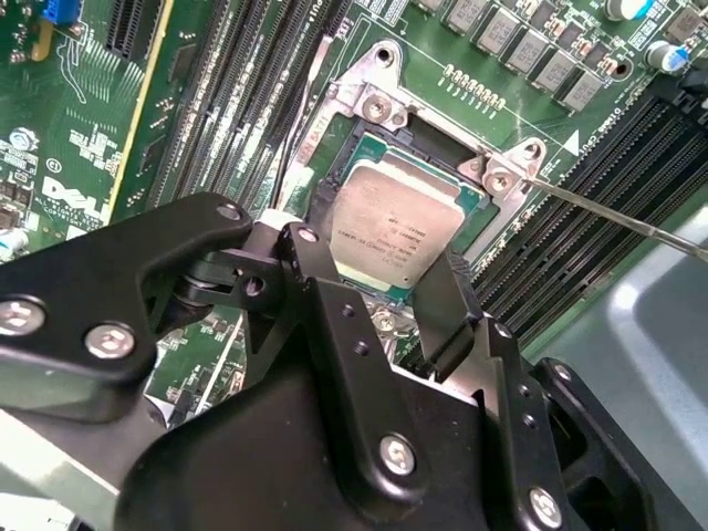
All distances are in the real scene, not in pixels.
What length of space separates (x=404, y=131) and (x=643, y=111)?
0.233 ft

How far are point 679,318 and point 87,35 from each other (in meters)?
0.208

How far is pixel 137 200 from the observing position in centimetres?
14.1

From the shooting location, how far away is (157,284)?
0.087 m

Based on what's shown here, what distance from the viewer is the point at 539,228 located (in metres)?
0.154

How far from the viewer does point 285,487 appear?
0.060 m

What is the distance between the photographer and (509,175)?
0.459 ft

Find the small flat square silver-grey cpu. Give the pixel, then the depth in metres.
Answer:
(396, 209), 0.145 metres

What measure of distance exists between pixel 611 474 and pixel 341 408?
64 millimetres

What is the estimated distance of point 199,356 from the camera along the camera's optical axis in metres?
0.200

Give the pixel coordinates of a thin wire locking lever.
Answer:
[618, 217]

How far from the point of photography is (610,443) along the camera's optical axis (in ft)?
0.314

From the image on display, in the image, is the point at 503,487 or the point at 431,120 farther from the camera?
the point at 431,120

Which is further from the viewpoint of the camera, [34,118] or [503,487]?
[34,118]

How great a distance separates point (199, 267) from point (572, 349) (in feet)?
0.481

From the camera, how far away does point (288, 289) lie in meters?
0.106

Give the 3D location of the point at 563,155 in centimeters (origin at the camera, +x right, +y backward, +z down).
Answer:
(6.9, -14.2, -3.5)

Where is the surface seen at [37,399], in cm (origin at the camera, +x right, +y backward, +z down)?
(-4.2, -5.8, 1.8)

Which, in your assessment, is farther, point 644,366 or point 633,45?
point 644,366
